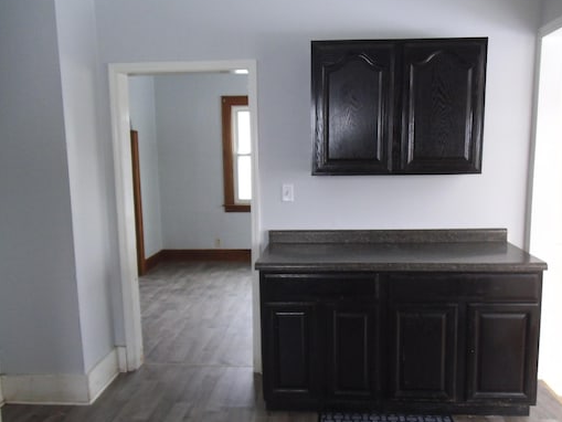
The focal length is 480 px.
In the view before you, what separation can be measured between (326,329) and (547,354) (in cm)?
163

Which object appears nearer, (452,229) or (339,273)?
(339,273)

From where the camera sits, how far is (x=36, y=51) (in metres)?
2.68

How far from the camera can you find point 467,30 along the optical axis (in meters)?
2.89

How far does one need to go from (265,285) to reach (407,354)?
2.81 ft

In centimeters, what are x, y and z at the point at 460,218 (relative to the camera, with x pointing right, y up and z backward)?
(114, -5, -299)

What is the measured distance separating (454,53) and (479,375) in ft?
5.73

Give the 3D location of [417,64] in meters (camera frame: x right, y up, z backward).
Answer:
(0.75, 0.80, -2.62)

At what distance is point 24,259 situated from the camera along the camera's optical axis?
2.81 meters

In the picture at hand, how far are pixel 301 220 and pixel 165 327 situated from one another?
182 cm

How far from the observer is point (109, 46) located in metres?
3.12

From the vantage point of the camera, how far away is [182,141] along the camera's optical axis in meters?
6.68

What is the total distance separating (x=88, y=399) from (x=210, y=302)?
2053 millimetres

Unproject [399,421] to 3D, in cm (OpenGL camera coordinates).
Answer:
(65, -115, -254)

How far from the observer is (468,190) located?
2976mm

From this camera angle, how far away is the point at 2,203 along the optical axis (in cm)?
278

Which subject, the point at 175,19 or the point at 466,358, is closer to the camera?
the point at 466,358

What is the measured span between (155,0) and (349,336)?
92.5 inches

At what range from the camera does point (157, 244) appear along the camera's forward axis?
667 cm

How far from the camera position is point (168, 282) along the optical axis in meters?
5.69
